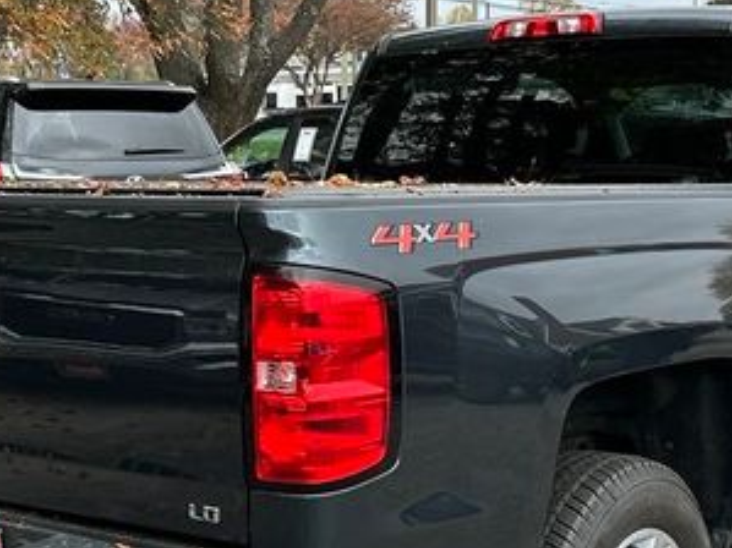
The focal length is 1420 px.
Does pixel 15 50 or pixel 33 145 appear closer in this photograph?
pixel 33 145

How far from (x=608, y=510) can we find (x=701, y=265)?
0.67 m

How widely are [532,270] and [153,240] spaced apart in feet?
2.55

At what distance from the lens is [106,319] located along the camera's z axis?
275 cm

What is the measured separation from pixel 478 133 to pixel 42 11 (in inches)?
403

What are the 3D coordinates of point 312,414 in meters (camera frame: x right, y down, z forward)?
(-0.10, 0.25, 2.53)

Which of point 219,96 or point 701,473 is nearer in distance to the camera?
point 701,473

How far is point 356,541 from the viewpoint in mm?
2581

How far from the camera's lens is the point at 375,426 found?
259cm

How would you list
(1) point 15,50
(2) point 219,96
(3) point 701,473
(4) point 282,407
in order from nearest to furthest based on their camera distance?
(4) point 282,407, (3) point 701,473, (1) point 15,50, (2) point 219,96

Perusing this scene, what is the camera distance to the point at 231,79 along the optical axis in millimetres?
21786

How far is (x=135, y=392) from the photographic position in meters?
2.71

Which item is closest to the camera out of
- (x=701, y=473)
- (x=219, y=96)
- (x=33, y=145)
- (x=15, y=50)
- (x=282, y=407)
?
(x=282, y=407)

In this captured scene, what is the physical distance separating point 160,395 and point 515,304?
726 millimetres

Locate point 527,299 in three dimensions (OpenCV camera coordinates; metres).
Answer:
(0.33, 0.05, 2.88)

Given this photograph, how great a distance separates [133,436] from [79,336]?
227mm

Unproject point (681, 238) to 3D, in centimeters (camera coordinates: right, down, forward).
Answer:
(75, -8, 337)

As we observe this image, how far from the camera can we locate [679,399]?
3.62 m

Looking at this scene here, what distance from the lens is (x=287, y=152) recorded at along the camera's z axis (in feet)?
38.6

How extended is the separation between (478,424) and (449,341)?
186 millimetres

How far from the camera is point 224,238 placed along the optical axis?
8.44 ft

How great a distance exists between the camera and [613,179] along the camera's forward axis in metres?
4.42

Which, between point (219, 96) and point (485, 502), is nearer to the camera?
point (485, 502)
